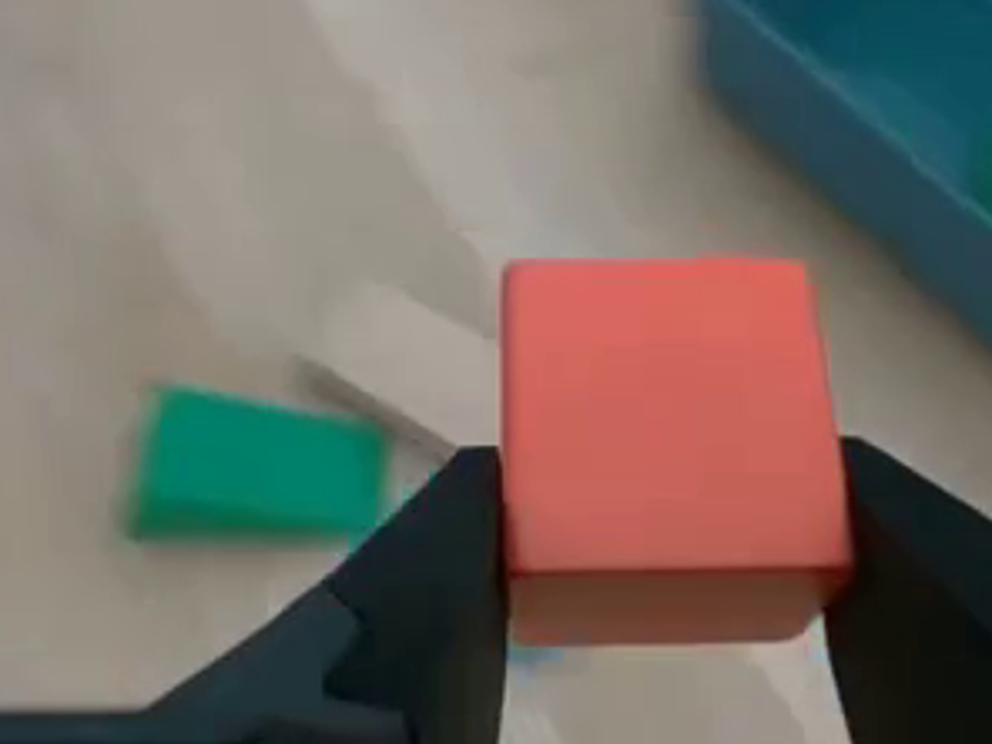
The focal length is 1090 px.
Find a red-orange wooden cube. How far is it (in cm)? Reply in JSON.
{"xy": [671, 454], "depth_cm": 9.5}
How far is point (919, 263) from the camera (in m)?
0.29
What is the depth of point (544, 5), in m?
0.36
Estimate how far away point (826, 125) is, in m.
0.29
